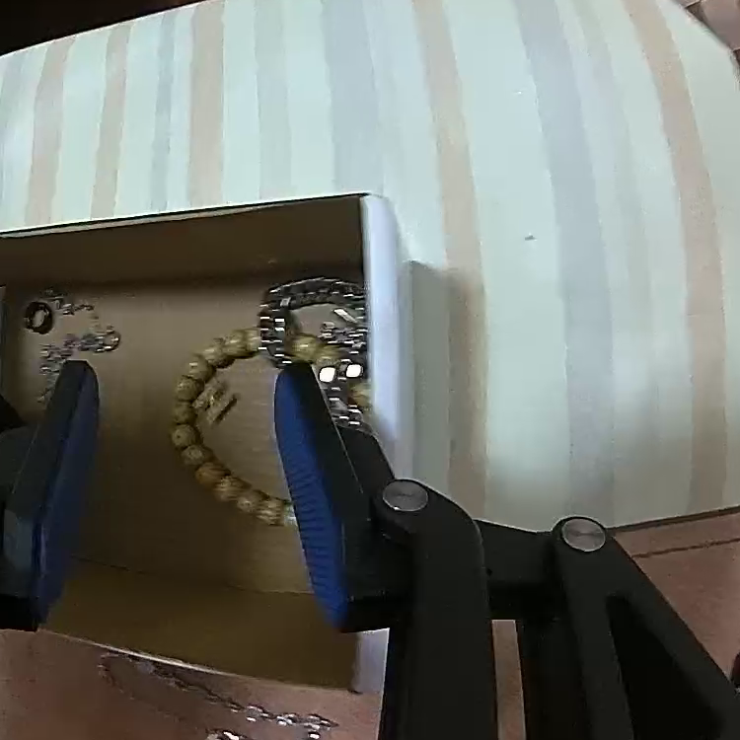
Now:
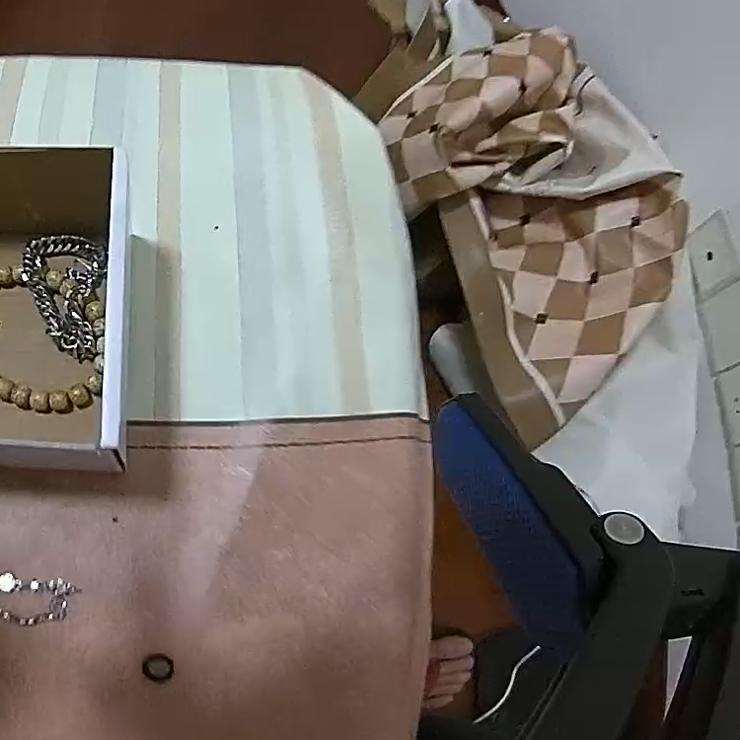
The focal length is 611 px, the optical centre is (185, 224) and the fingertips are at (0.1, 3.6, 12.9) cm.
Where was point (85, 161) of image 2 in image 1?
[325, 209]
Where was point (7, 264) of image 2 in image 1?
[240, 327]
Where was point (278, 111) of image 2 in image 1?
[592, 33]
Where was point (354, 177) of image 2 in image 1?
[710, 133]
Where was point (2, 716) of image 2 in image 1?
out of view
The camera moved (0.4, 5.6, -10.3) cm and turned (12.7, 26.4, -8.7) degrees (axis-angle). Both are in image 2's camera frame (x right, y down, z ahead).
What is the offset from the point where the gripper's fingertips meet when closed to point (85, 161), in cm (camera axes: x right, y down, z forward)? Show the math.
In image 1: (325, 209)
Lens distortion: small
With the camera's turn undone = (325, 209) rotated by (-12.7, -26.4, 8.7) degrees = (28, 348)
Parallax in y = 348 - 161 = 187 px
Pixels from centre = 348 - 224 = 124 px
Depth = (focal length · move down - pixels from centre · move ahead) / parallax = (611 · 5.6 - 124 · (-10.3)) / 187 = (3421.6 - (-1277.2)) / 187 = 4698.8 / 187 = 25.1 cm
Right of the camera = (x - centre x) · depth / focal length = (85 - 185) · 25.1 / 611 = -4.1 cm
Down from the camera = (y - centre y) · depth / focal length = (161 - 224) · 25.1 / 611 = -2.6 cm
From the fingertips = (right, down, depth) - fingertips = (-4.1, -2.6, 25.1) - (0.1, 3.6, 12.9) = (-4.2, -6.2, 12.2) cm
Would closing now pinch that exact spot? no
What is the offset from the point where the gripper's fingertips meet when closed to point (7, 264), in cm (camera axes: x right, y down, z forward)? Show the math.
In image 1: (240, 327)
Lens distortion: small
With the camera's turn undone = (240, 327) rotated by (-12.7, -26.4, 8.7) degrees = (-91, 475)
Parallax in y = 475 - 264 = 211 px
Pixels from centre = 475 - 224 = 251 px
Depth = (focal length · move down - pixels from centre · move ahead) / parallax = (611 · 5.6 - 251 · (-10.3)) / 211 = (3421.6 - (-2585.3)) / 211 = 6006.9 / 211 = 28.5 cm
Right of the camera ≈ -8.6 cm
Down from the camera ≈ 1.9 cm
From the fingertips = (right, down, depth) - fingertips = (-8.6, 1.9, 28.5) - (0.1, 3.6, 12.9) = (-8.7, -1.7, 15.6) cm
Would closing now pinch that exact spot? no
